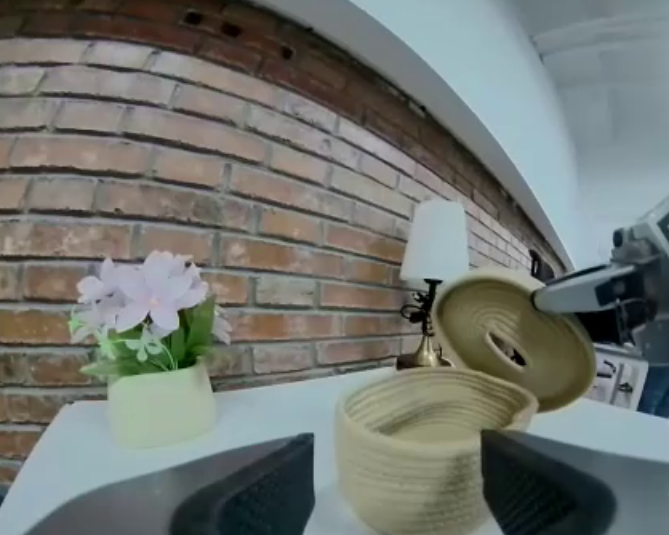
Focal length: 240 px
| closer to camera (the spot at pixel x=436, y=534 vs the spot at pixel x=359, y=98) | The spot at pixel x=436, y=534. |
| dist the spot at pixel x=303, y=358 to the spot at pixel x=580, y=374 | 44.3 centimetres. |
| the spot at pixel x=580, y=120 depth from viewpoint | 159.0 centimetres. |
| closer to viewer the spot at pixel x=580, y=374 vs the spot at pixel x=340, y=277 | The spot at pixel x=580, y=374. |
